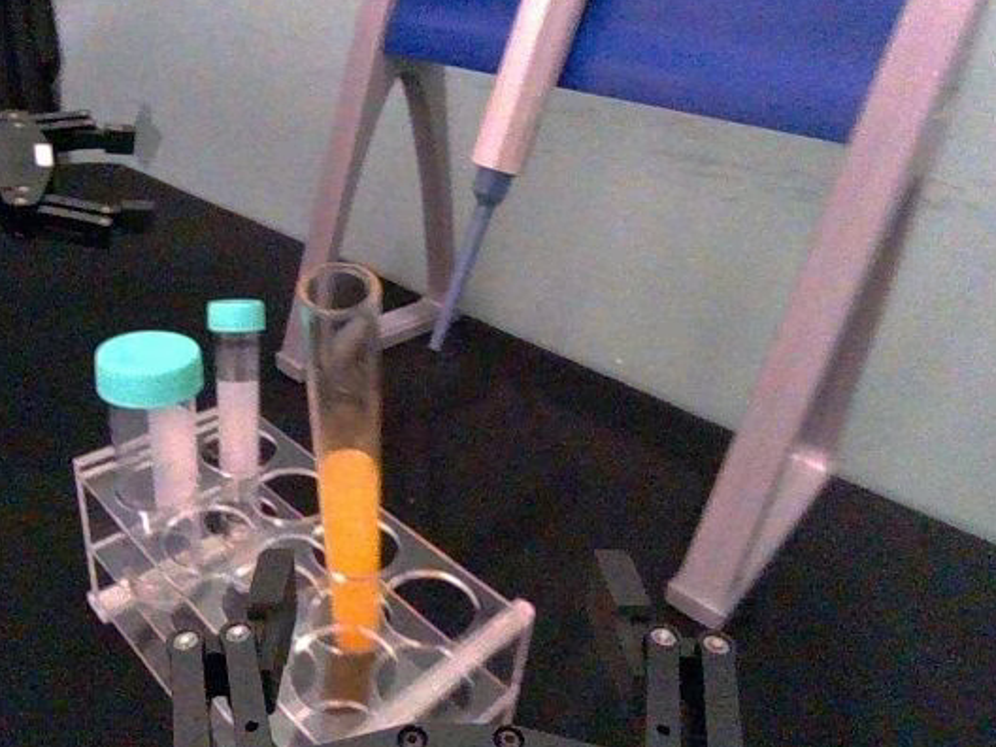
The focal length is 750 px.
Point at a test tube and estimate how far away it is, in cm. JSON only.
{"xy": [236, 319], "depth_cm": 28.3}
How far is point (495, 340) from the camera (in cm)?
56.1
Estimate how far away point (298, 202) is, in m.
0.71
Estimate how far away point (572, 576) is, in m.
0.34
